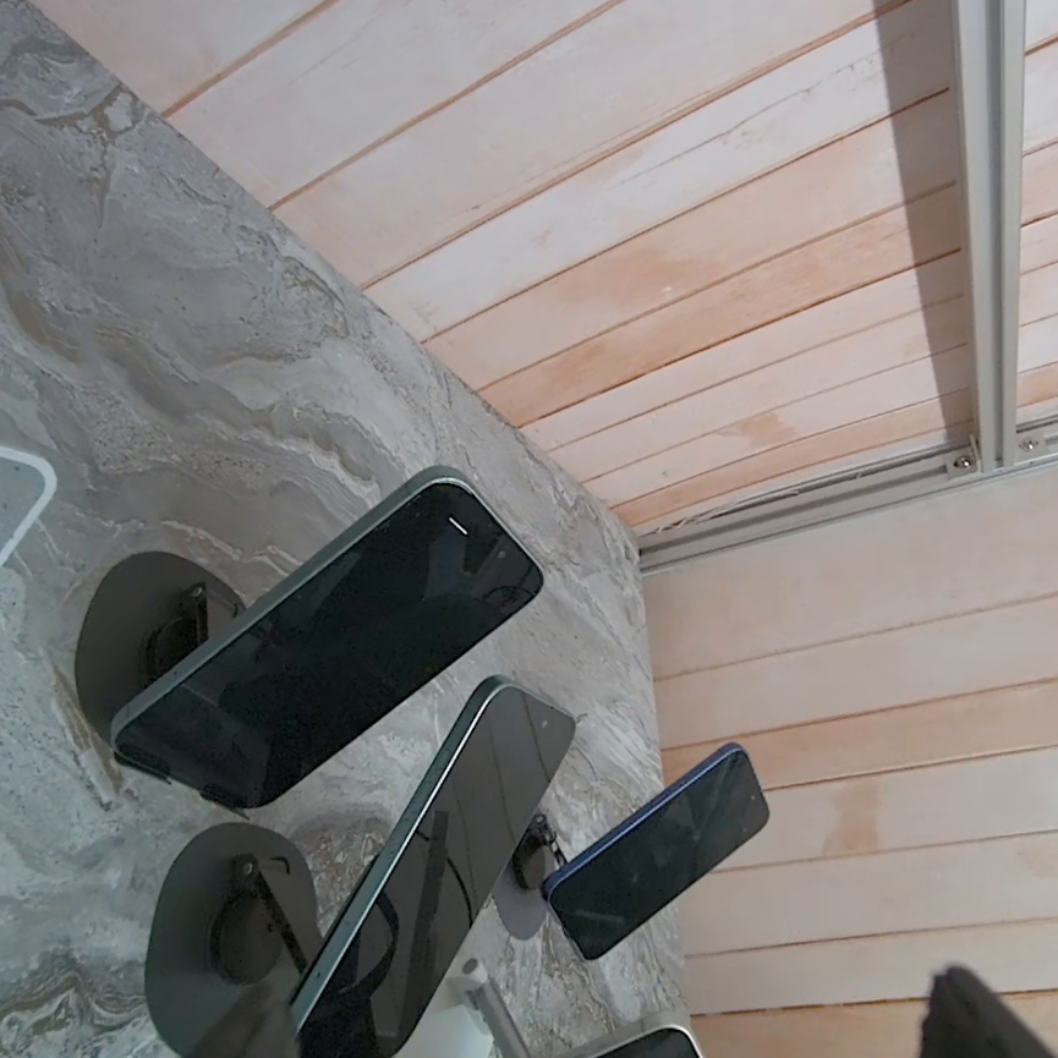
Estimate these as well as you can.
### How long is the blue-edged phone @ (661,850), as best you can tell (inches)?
5.7 inches

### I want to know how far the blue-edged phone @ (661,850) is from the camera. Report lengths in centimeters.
50.5 centimeters

